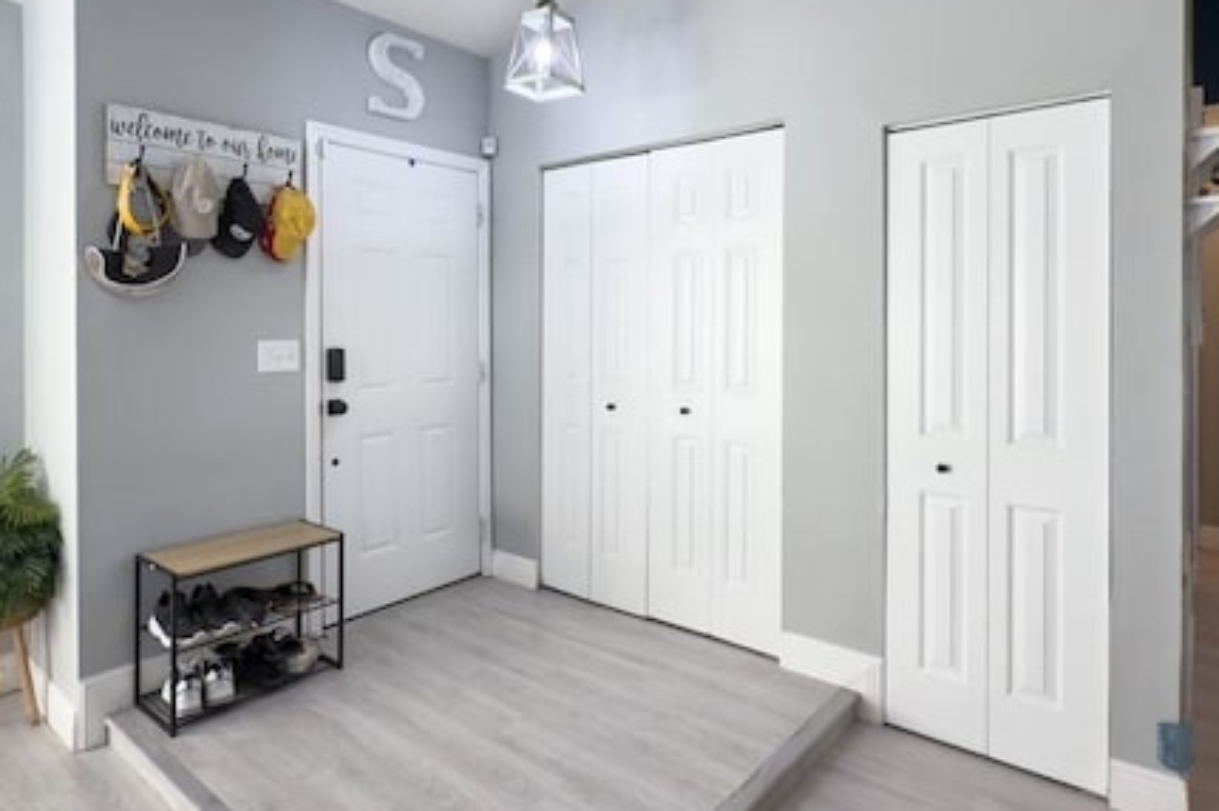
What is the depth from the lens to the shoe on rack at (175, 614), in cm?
262.3
